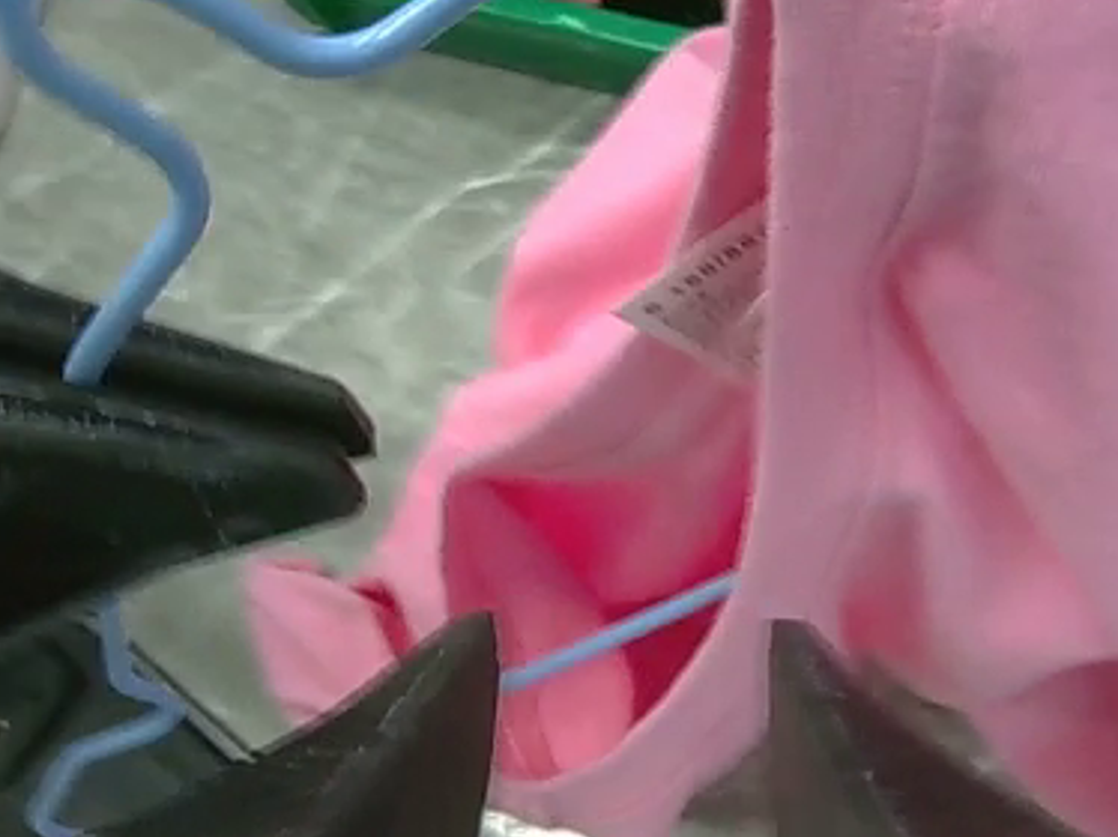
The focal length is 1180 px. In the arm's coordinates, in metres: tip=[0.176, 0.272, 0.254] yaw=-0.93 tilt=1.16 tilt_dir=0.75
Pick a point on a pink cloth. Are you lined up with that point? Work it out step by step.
Pink cloth: at (1074, 183)
Going straight down, the gripper lands at: (723, 692)
Error right in the picture: about 0.056 m
Error up in the picture: about 0.036 m
Picture right, in the arm's axes = (cos(yaw), sin(yaw)) = (cos(-0.93), sin(-0.93)) = (0.598, -0.802)
Picture up, in the arm's axes = (-sin(yaw), cos(yaw)) = (0.802, 0.598)
Move = error right * picture right + error up * picture up = 0.056 * (0.598, -0.802) + 0.036 * (0.802, 0.598) = (0.062, -0.023) m
New position = tip + move = (0.176, 0.272) + (0.062, -0.023) = (0.238, 0.249) m
Length of the move = sqrt(0.062^2 + (-0.023)^2) = 0.066 m
Lined up (within 0.02 m)? 0.066 >= 0.02, so no
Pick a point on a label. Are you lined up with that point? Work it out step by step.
Label: at (700, 309)
Going straight down, the gripper lands at: (723, 692)
Error right in the picture: about 0.009 m
Error up in the picture: about 0.047 m
Picture right, in the arm's axes = (cos(yaw), sin(yaw)) = (cos(-0.93), sin(-0.93)) = (0.598, -0.802)
Picture up, in the arm's axes = (-sin(yaw), cos(yaw)) = (0.802, 0.598)
Move = error right * picture right + error up * picture up = 0.009 * (0.598, -0.802) + 0.047 * (0.802, 0.598) = (0.043, 0.021) m
New position = tip + move = (0.176, 0.272) + (0.043, 0.021) = (0.219, 0.293) m
Length of the move = sqrt(0.043^2 + 0.021^2) = 0.048 m
Lined up (within 0.02 m)? 0.048 >= 0.02, so no
